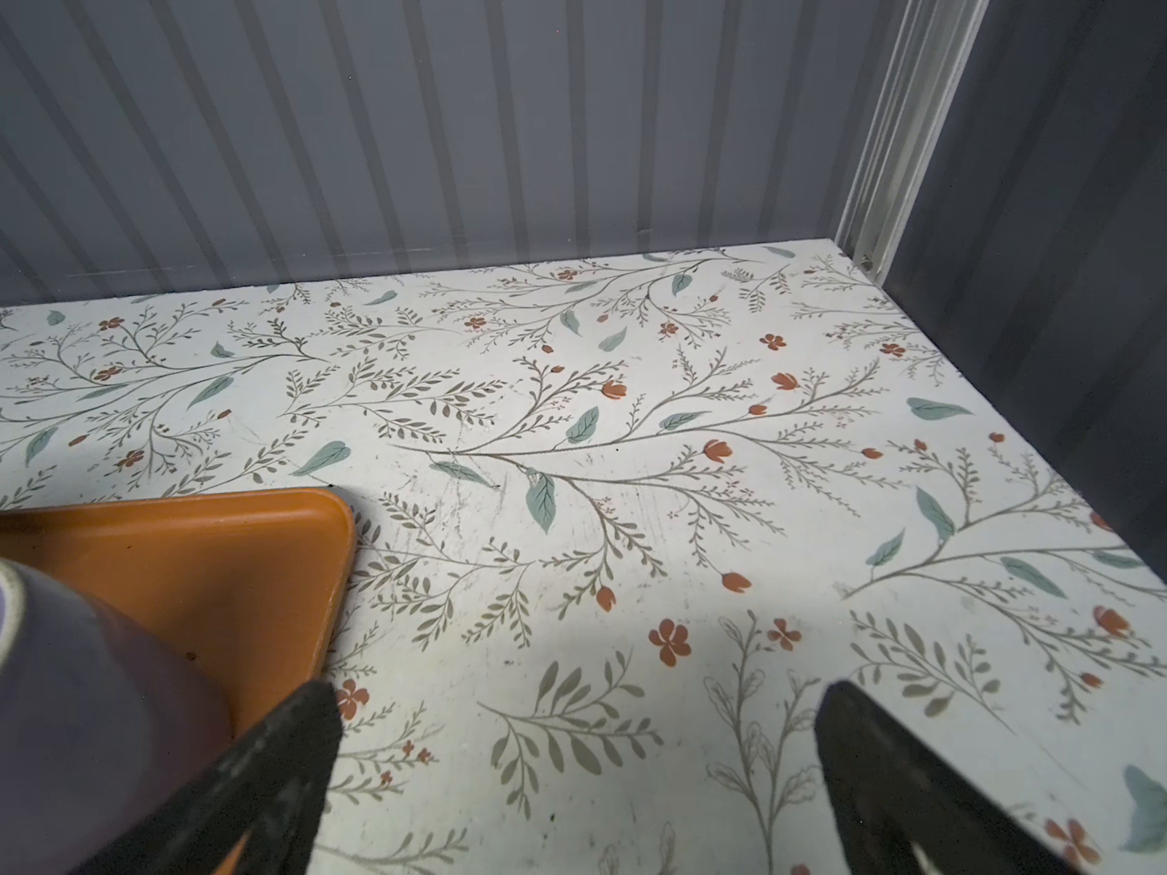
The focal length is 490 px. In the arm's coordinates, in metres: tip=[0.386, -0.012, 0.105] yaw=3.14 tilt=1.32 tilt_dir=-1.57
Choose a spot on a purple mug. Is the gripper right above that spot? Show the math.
Purple mug: at (17, 682)
Where the gripper would land: (583, 832)
Offset right in the image ≈ -0.125 m
Offset up in the image ≈ 0.011 m
Image right, in the arm's axes = (cos(yaw), sin(yaw)) = (cos(3.14), sin(3.14)) = (-1.000, 0.002)
Image up, in the arm's axes = (-sin(yaw), cos(yaw)) = (-0.002, -1.000)
Move = offset right × image right + offset up × image up = -0.125 × (-1.000, 0.002) + 0.011 × (-0.002, -1.000) = (0.125, -0.011) m
New position = tip + move = (0.386, -0.012) + (0.125, -0.011) = (0.511, -0.023) m
Length of the move = √(0.125² + (-0.011)²) = 0.125 m
Lined up (within 0.02 m)? 0.125 ≥ 0.02, so no
